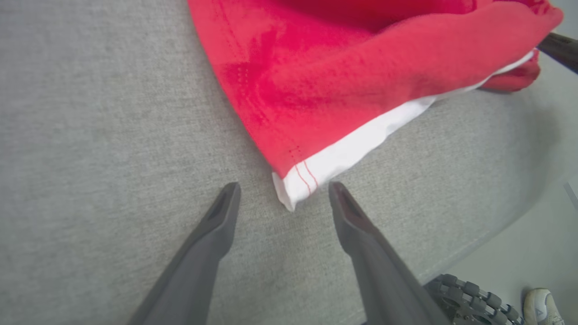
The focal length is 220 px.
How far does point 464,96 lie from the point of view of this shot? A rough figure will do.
Around 18cm.
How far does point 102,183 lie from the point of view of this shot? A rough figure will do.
Around 9cm.
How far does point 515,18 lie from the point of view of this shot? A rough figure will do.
Around 13cm.
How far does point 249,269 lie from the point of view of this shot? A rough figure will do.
Around 10cm.
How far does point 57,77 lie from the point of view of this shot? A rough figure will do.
Around 9cm.
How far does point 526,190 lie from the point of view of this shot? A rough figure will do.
Around 18cm.
